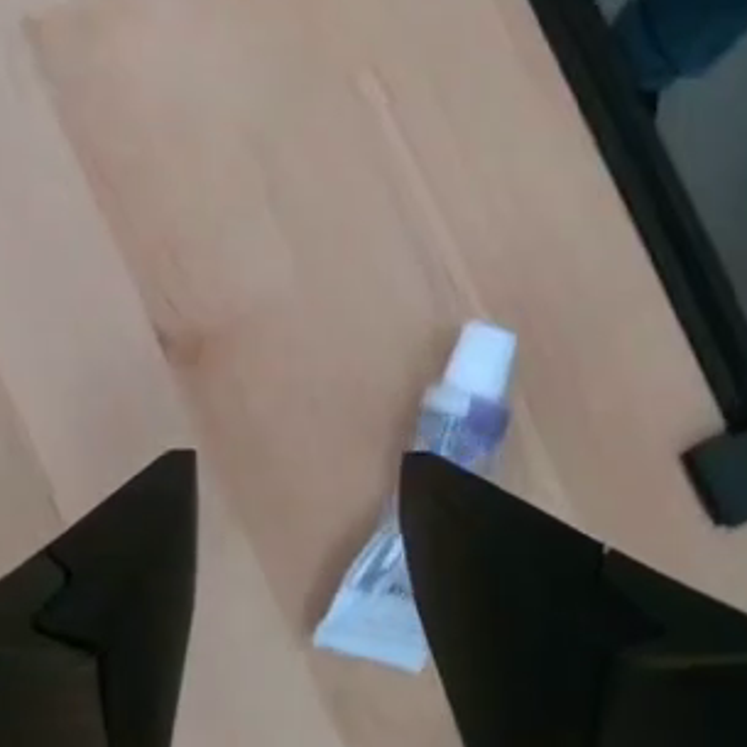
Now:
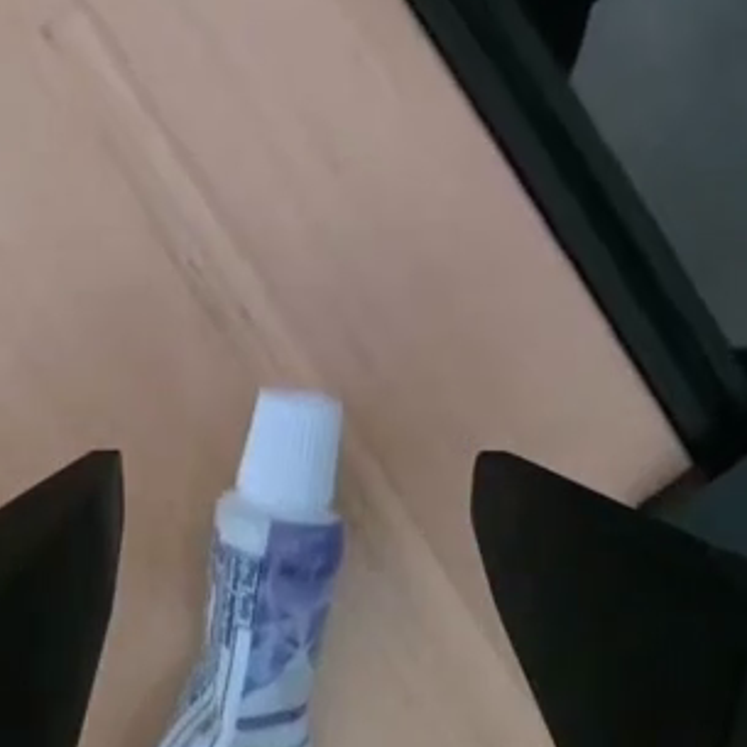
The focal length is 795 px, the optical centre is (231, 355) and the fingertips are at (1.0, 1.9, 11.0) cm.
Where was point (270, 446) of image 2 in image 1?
[472, 355]
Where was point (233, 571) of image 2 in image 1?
[442, 425]
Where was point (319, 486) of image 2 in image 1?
[499, 381]
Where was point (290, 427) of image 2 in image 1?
[488, 342]
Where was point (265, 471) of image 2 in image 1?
[468, 368]
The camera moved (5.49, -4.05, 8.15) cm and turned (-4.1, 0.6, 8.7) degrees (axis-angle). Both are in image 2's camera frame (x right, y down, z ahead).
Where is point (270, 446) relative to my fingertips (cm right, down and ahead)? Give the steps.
In image 1: (472, 355)
Lens distortion: small
With the camera's turn undone = (472, 355) rotated by (4.1, -0.6, -8.7) degrees = (457, 262)
Parallax in x = 457 - 270 = 187 px
Pixels from centre = 457 - 231 = 226 px
Depth = (focal length * move right - pixels from centre * move ahead) / parallax = (795 * 5.49 - 226 * 8.15) / 187 = (4364.55 - 1841.9) / 187 = 2522.65 / 187 = 13.5 cm
Right of the camera = (x - centre x) * depth / focal length = (270 - 231) * 13.5 / 795 = 0.7 cm
Down from the camera = (y - centre y) * depth / focal length = (446 - 355) * 13.5 / 795 = 1.5 cm
From the fingertips = (right, down, depth) - fingertips = (0.7, 1.5, 13.5) - (1.0, 1.9, 11.0) = (-0.3, -0.4, 2.5) cm
Would closing now pinch that exact spot? no
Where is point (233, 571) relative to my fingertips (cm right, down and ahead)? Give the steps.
In image 1: (442, 425)
Lens distortion: small
With the camera's turn undone = (442, 425) rotated by (4.1, -0.6, -8.7) degrees = (436, 336)
Parallax in y = 336 - 571 = -235 px
Pixels from centre = 336 - 355 = -19 px
Depth = (focal length * move down - pixels from centre * move ahead) / parallax = (795 * (-4.05) - (-19) * 8.15) / (-235) = (-3219.75 - (-154.85)) / (-235) = -3064.9 / (-235) = 13.0 cm
Right of the camera = (x - centre x) * depth / focal length = (233 - 231) * 13.0 / 795 = 0.0 cm
Down from the camera = (y - centre y) * depth / focal length = (571 - 355) * 13.0 / 795 = 3.5 cm
From the fingertips = (right, down, depth) - fingertips = (0.0, 3.5, 13.0) - (1.0, 1.9, 11.0) = (-1.0, 1.6, 2.0) cm
Would closing now pinch that exact spot? no
